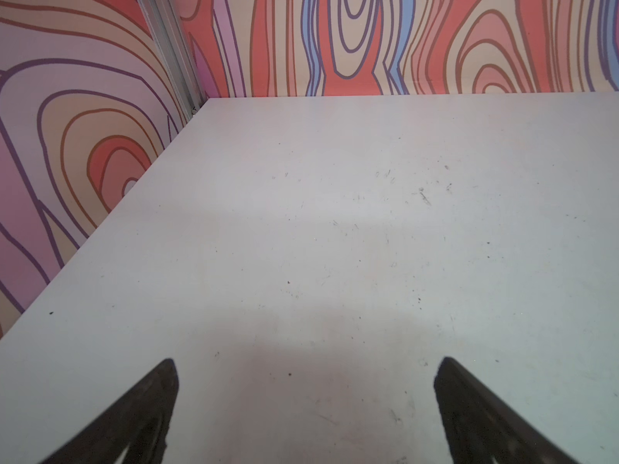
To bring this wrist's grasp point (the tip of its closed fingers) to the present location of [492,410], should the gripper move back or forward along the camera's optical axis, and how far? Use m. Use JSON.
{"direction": "back", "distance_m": 0.024}

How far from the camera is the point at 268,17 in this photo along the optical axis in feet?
1.226

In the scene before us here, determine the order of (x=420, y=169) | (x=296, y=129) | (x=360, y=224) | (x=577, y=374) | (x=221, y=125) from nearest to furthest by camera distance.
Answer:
(x=577, y=374)
(x=360, y=224)
(x=420, y=169)
(x=296, y=129)
(x=221, y=125)

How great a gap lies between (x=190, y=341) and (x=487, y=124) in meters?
0.377

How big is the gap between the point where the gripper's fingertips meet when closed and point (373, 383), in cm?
7.6

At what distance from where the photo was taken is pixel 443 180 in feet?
0.841

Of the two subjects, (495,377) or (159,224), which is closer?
(495,377)

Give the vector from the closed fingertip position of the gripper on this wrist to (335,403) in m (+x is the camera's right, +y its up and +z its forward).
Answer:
(0.017, -0.040, 0.052)

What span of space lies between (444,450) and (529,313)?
0.099 meters

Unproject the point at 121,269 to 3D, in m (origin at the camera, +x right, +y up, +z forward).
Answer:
(-0.158, -0.029, 0.216)

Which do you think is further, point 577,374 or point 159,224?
point 159,224

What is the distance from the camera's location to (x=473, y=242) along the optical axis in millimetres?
208

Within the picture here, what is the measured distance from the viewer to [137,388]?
7.6cm

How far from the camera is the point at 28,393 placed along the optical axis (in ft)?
0.528

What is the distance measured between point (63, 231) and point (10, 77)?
139 millimetres

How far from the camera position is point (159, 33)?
381 millimetres

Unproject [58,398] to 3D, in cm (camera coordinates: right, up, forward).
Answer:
(-15.4, -9.6, 15.8)

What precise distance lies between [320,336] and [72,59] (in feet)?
1.217

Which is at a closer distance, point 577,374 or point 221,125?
point 577,374

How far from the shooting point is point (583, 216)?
0.710 feet

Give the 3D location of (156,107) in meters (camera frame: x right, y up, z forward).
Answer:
(-0.238, 0.181, 0.395)

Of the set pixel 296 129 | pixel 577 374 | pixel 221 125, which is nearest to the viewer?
pixel 577 374

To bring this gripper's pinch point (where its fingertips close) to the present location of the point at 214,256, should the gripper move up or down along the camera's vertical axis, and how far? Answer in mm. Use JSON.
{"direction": "up", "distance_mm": 31}

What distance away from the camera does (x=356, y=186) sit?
0.260m

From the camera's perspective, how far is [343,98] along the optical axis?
0.386 metres

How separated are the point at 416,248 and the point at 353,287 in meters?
0.062

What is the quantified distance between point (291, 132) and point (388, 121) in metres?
0.127
